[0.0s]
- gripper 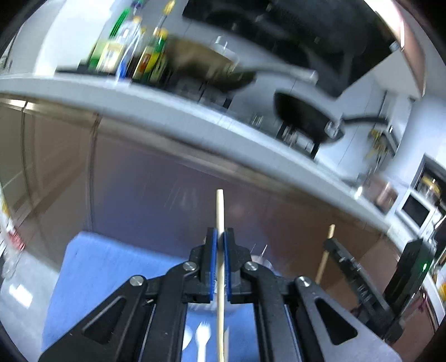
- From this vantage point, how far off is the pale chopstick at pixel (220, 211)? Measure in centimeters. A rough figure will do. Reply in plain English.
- The z-distance from the camera to the pale chopstick at pixel (220, 211) is 13 cm.
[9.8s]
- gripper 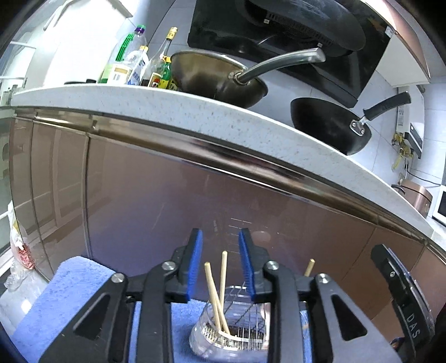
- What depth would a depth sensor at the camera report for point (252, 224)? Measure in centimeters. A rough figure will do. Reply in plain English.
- In camera coordinates, point (252, 224) has a depth of 23 cm.
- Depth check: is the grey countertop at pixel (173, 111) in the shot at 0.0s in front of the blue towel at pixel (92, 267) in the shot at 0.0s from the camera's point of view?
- Yes
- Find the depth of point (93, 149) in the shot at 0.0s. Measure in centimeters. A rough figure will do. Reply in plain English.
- In camera coordinates, point (93, 149) in the shot at 0.0s has a depth of 23 cm.
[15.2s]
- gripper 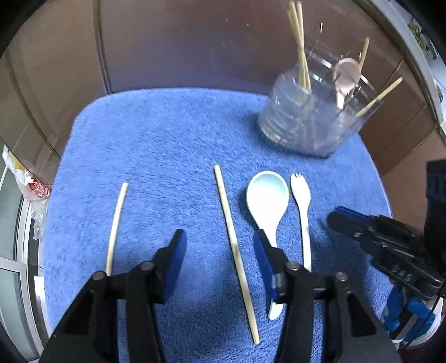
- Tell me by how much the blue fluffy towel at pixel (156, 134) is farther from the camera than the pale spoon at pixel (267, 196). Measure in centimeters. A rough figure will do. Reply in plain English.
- Subtracting the depth of the pale spoon at pixel (267, 196) from that of the blue fluffy towel at pixel (156, 134) gives 3 cm.
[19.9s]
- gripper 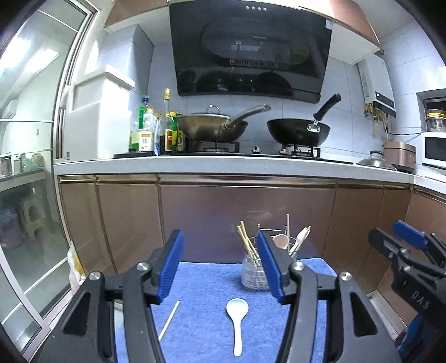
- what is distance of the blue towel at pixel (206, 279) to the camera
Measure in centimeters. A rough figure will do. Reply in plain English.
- Seen from the camera, the blue towel at pixel (206, 279) lies at a depth of 44 cm.
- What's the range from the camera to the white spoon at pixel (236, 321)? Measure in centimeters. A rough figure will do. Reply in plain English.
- The camera sees the white spoon at pixel (236, 321) at a depth of 28 cm.
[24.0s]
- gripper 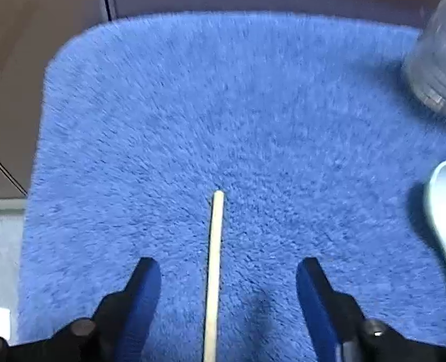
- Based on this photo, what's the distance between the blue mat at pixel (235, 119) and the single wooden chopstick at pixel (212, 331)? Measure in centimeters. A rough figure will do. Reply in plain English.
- Going straight from the blue mat at pixel (235, 119) to the single wooden chopstick at pixel (212, 331) covers 13 cm.
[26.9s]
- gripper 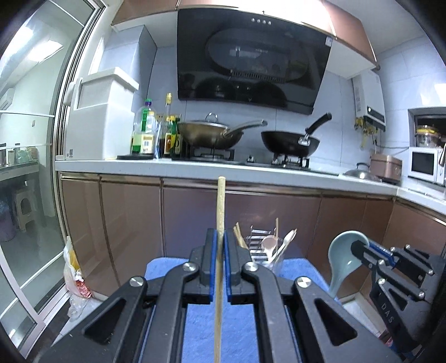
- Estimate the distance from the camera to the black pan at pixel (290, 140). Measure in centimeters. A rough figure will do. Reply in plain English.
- Relative to the camera, the black pan at pixel (290, 140) sits at a depth of 69 cm.
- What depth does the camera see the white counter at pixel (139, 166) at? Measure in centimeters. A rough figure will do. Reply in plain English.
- The distance between the lens and the white counter at pixel (139, 166) is 49 cm.
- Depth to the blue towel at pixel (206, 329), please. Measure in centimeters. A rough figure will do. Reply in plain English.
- The blue towel at pixel (206, 329) is at a depth of 29 cm.
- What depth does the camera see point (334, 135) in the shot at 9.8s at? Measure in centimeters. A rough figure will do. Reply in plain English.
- The z-distance from the camera to point (334, 135) in the shot at 9.8s is 40 cm.
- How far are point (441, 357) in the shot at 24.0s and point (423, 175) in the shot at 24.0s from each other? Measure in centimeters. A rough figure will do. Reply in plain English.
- Point (441, 357) in the shot at 24.0s and point (423, 175) in the shot at 24.0s sit about 16 cm from each other.
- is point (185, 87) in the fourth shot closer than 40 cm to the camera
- No
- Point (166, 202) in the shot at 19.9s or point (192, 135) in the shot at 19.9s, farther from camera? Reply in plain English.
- As for point (166, 202) in the shot at 19.9s and point (192, 135) in the shot at 19.9s, the farther away is point (192, 135) in the shot at 19.9s.
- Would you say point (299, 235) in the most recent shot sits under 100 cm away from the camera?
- Yes
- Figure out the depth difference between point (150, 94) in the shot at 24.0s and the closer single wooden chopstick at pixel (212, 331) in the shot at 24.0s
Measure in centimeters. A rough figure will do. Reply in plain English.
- The depth of point (150, 94) in the shot at 24.0s exceeds that of the single wooden chopstick at pixel (212, 331) in the shot at 24.0s by 7 cm.
